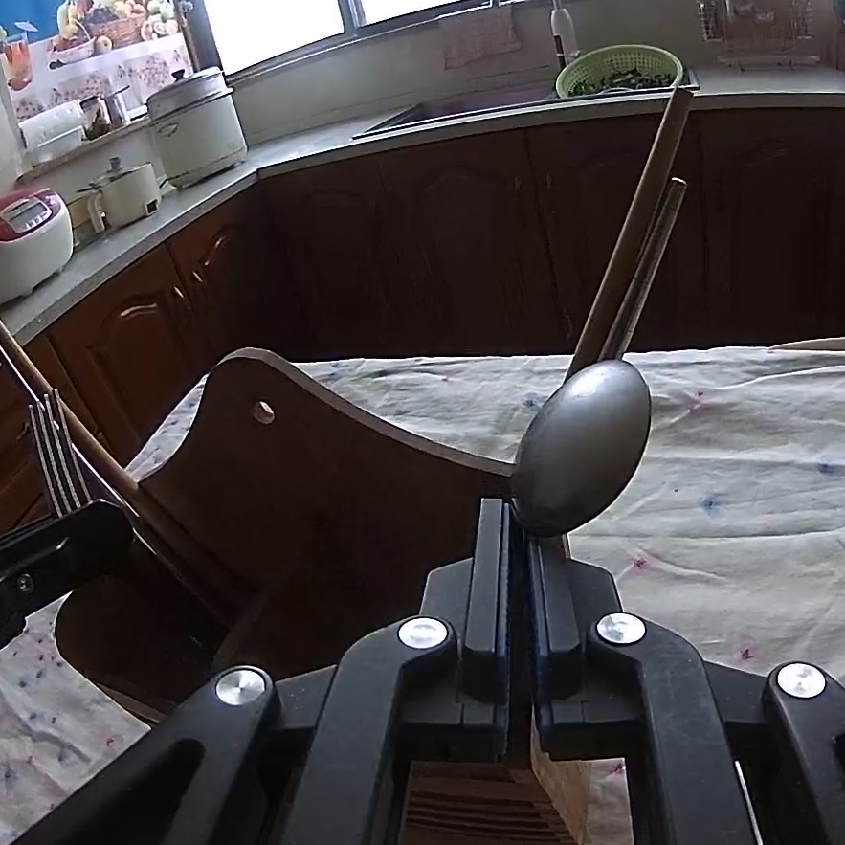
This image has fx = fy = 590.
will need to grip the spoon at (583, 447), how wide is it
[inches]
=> 0.8 in
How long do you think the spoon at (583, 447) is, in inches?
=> 1.4 in
